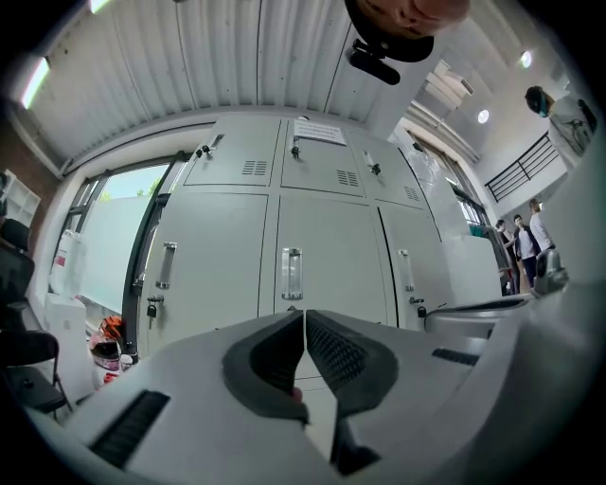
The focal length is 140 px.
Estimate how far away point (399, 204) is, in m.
0.42
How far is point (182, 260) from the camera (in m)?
0.25
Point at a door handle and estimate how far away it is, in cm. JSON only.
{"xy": [290, 273], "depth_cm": 28.6}
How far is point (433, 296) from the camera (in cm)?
32.0
